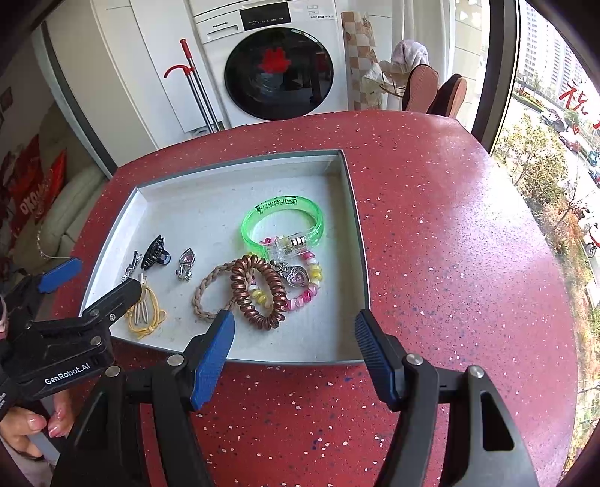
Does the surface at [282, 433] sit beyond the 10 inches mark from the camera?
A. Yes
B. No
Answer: B
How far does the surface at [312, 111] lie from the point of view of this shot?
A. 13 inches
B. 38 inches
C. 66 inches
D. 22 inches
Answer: B
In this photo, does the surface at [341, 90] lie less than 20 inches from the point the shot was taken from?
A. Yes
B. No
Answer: B
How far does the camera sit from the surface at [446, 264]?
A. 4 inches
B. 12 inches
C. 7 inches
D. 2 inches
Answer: C
